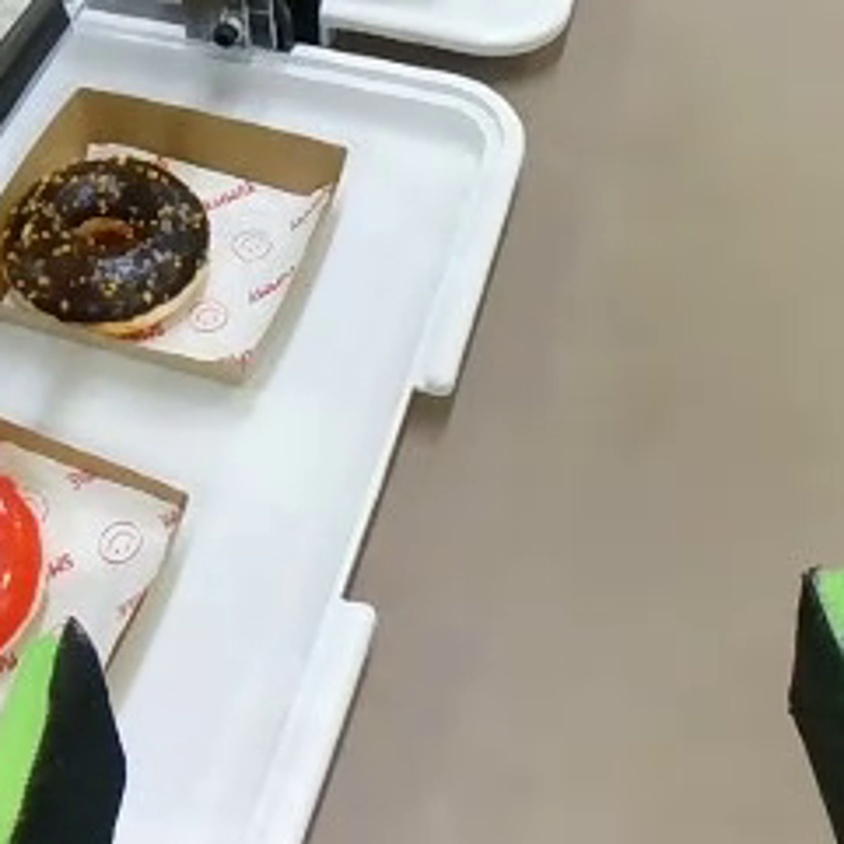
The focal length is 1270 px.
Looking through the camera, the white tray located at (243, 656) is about 45.3 cm away.
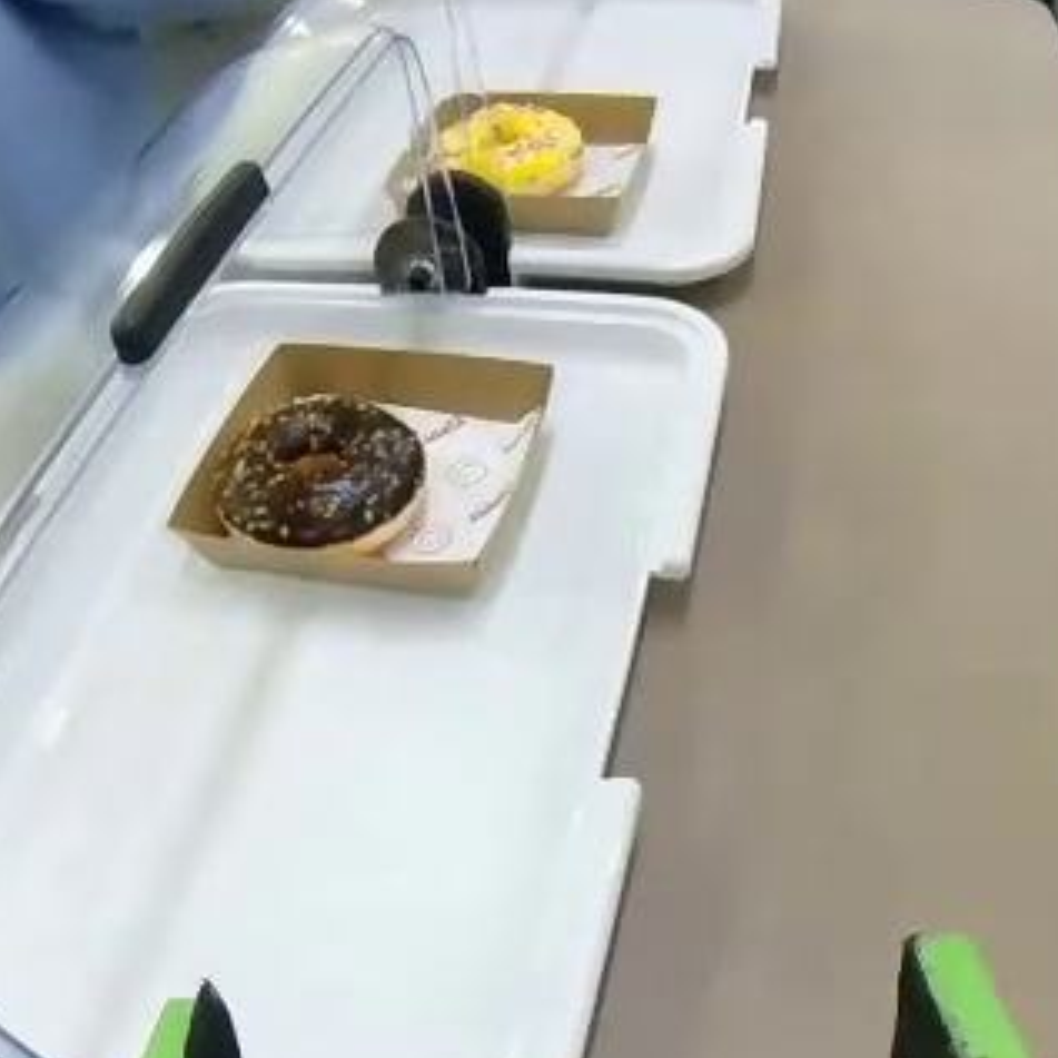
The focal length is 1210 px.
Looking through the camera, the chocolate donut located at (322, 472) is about 51.6 cm away.
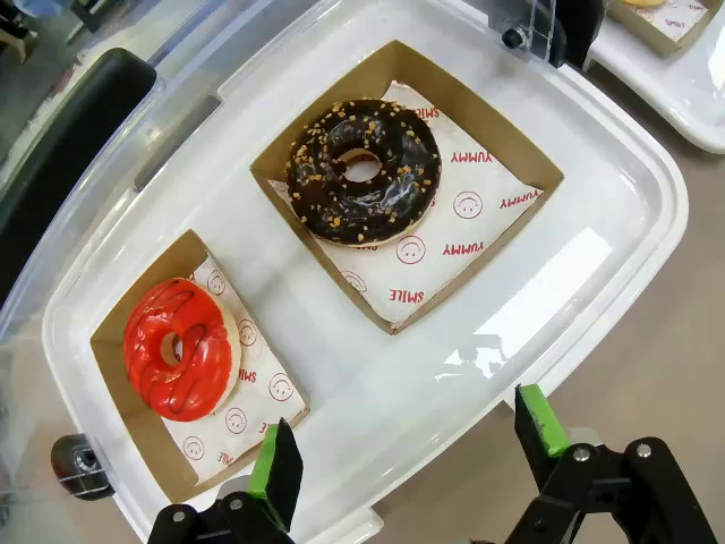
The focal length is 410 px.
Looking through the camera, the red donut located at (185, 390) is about 23.1 cm away.
